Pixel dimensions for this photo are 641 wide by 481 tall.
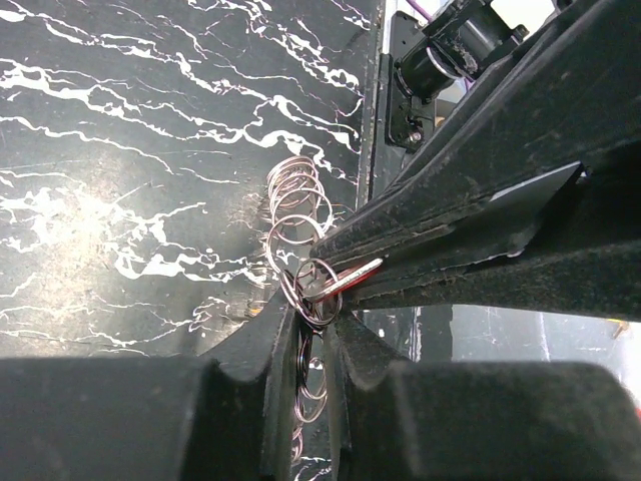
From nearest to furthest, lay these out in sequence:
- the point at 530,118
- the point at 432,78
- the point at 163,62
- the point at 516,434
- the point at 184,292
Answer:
the point at 516,434 < the point at 530,118 < the point at 184,292 < the point at 163,62 < the point at 432,78

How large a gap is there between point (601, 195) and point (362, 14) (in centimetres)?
50.3

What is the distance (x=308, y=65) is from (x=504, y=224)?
409 millimetres

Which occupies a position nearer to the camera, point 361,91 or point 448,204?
point 448,204

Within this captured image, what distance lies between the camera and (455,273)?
80 mm

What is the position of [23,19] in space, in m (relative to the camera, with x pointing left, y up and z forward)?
(0.236, 0.183, 0.317)

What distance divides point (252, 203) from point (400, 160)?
7.79 inches

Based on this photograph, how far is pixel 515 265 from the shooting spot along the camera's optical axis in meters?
0.07

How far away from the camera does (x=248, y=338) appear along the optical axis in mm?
91

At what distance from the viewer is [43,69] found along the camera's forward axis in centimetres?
31.5

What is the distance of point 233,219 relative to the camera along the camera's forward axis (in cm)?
36.0

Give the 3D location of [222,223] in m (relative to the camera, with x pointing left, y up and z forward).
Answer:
(0.081, 0.017, 0.354)

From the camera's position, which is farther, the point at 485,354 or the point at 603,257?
the point at 485,354

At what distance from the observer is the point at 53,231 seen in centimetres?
29.4

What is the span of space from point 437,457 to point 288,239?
345mm

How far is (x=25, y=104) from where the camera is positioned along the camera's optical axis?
304mm

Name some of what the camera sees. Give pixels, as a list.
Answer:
- keyring (292, 195)

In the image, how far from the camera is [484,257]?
7.6cm
